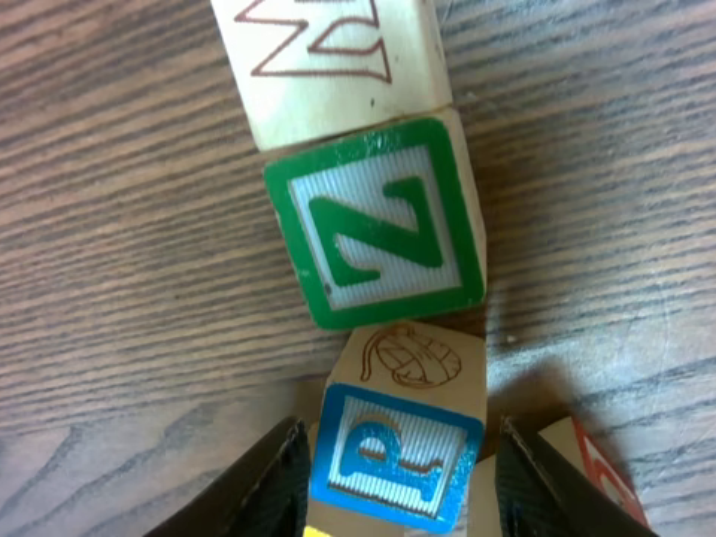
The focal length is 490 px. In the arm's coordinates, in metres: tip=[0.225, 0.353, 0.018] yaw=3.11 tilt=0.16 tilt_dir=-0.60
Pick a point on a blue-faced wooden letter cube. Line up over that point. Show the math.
Blue-faced wooden letter cube: at (397, 461)
Going straight down, the gripper lands at: (398, 444)
Offset right in the picture ≈ 0.001 m
Offset up in the picture ≈ -0.001 m
Picture right, in the arm's axes = (cos(yaw), sin(yaw)) = (cos(3.11), sin(3.11)) = (-1.000, 0.032)
Picture up, in the arm's axes = (-sin(yaw), cos(yaw)) = (-0.032, -1.000)
Move = offset right × picture right + offset up × picture up = 0.001 × (-1.000, 0.032) + (-0.001) × (-0.032, -1.000) = (-0.001, 0.001) m
New position = tip + move = (0.225, 0.353) + (-0.001, 0.001) = (0.224, 0.354) m
Length of the move = √((-0.001)² + 0.001²) = 0.001 m
Lined up to begin with (within 0.02 m)? 0.001 < 0.02, so yes
